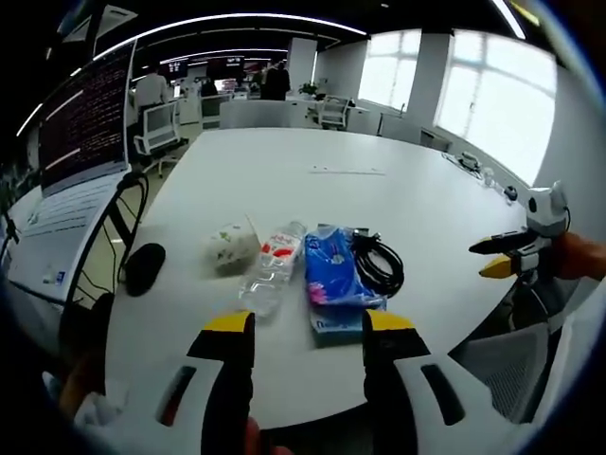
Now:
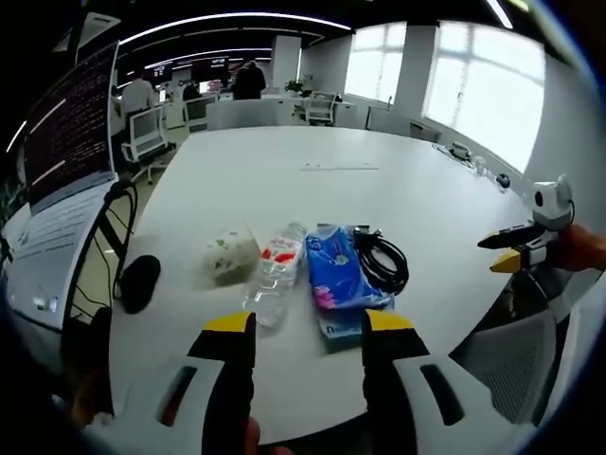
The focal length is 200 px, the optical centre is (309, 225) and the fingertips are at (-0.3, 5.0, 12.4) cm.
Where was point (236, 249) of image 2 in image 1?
[238, 242]
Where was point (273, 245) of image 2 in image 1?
[272, 241]
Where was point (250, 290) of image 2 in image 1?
[247, 281]
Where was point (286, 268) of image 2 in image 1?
[283, 263]
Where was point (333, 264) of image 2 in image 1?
[330, 263]
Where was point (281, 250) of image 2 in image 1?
[280, 246]
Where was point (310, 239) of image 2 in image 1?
[309, 238]
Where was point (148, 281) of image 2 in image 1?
[152, 267]
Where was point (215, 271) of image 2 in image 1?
[217, 262]
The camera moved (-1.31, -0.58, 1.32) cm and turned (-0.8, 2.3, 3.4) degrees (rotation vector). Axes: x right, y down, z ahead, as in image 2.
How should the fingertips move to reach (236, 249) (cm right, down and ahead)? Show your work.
In image 1: (238, 242)
Lens distortion: small
Corrected for the turn = (238, 242) rotated by (0.8, -2.3, -3.4) degrees = (230, 244)
Parallax in x = 230 - 236 = -6 px, too small to triangulate
Depth ≈ 25.1 cm
Right of the camera ≈ -9.5 cm
Down from the camera ≈ 3.2 cm
Offset = (right, down, depth) - fingertips = (-9.5, 3.2, 25.1) - (-0.3, 5.0, 12.4) = (-9.2, -1.8, 12.7) cm
Between the fingers? no
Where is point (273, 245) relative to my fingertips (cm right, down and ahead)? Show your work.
In image 1: (272, 241)
Lens distortion: small
Corrected for the turn = (272, 241) rotated by (0.8, -2.3, -3.4) degrees = (265, 241)
Parallax in x = 265 - 273 = -8 px, too small to triangulate
Depth ≈ 26.4 cm
Right of the camera = (x - centre x) × depth / focal length = (273 - 309) × 26.4 / 200 = -4.8 cm
Down from the camera = (y - centre y) × depth / focal length = (245 - 225) × 26.4 / 200 = 2.6 cm
Offset = (right, down, depth) - fingertips = (-4.8, 2.6, 26.4) - (-0.3, 5.0, 12.4) = (-4.5, -2.4, 14.0) cm
Between the fingers? no
